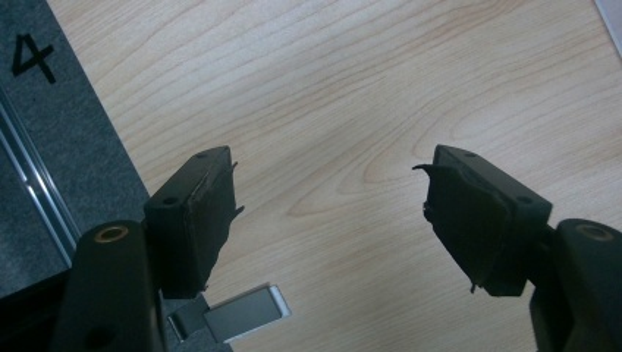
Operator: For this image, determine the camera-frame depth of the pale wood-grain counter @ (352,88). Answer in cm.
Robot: 17.2 cm.
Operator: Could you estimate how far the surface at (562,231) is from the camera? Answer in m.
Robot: 0.068 m.
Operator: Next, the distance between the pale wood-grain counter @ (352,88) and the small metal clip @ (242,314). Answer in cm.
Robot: 14.6 cm.
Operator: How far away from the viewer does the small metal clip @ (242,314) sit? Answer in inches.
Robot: 7.5 in.
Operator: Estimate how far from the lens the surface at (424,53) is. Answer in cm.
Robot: 16.7 cm.
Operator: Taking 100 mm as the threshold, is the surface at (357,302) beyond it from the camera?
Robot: Yes.
